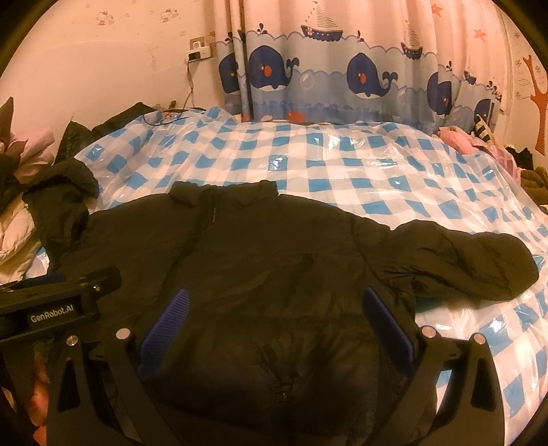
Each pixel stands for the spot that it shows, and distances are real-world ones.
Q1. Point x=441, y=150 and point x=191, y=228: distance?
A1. 83.1 centimetres

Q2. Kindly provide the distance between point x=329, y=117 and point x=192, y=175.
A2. 67.7 centimetres

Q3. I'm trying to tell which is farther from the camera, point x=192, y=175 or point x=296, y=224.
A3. point x=192, y=175

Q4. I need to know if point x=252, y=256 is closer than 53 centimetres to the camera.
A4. yes

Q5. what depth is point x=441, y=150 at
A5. 55.1 centimetres

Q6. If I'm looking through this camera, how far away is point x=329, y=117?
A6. 85.3 centimetres

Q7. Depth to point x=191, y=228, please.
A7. 33.2 centimetres

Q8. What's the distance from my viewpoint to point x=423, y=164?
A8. 52.1 centimetres

